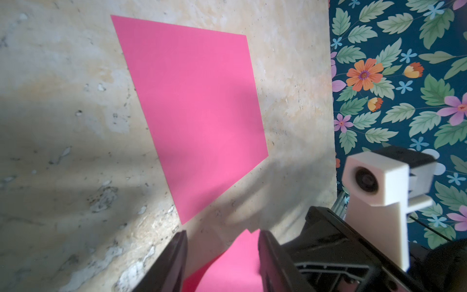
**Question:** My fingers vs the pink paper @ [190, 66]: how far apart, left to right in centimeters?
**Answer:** left 3.1 centimetres

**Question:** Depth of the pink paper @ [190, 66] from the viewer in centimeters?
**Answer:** 14.2 centimetres

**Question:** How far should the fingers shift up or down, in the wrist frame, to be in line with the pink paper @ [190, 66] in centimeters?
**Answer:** up 8.3 centimetres

